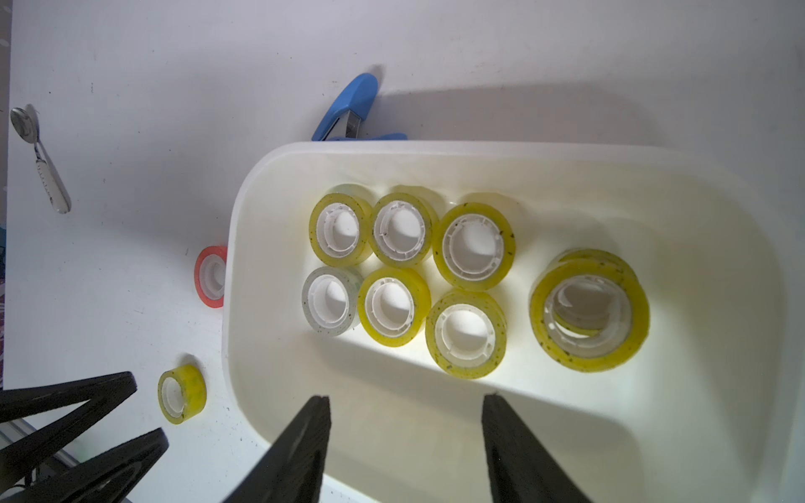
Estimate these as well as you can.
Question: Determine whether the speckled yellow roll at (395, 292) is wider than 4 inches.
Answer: Nope.

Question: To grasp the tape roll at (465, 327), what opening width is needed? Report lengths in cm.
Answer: roughly 4.7 centimetres

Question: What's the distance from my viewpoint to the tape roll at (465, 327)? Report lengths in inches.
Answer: About 7.4 inches.

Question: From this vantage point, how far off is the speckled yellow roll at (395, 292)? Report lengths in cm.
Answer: About 20.2 centimetres.

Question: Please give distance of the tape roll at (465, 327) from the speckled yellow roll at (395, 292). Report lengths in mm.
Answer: The distance is about 53 millimetres.

